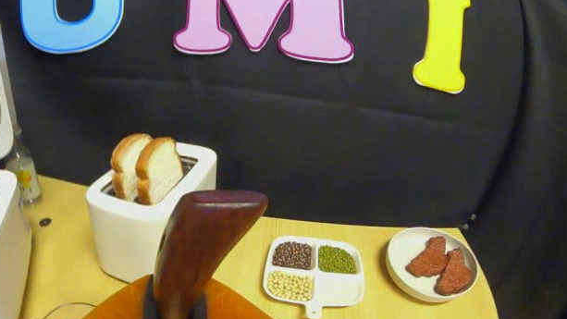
(1) Along the viewing direction, how far away is the round plate at x=404, y=255? (Unit: millimeters) Tell me briefly.
Solution: It's about 494 millimetres away.
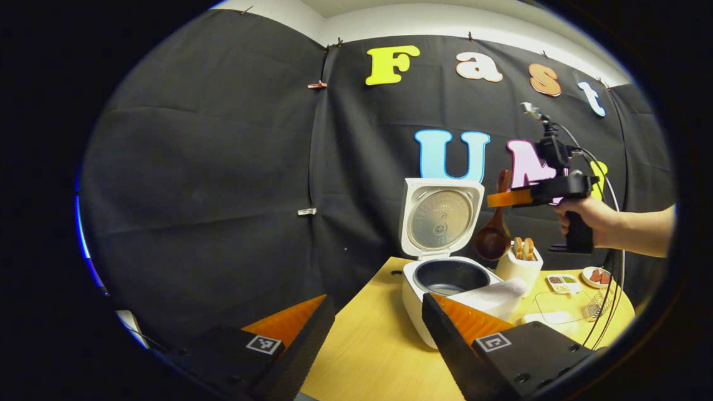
(2) Along the viewing direction, how far away is the white toaster at x=519, y=266? (Unit: millimeters) Tell me briefly.
Solution: It's about 426 millimetres away.
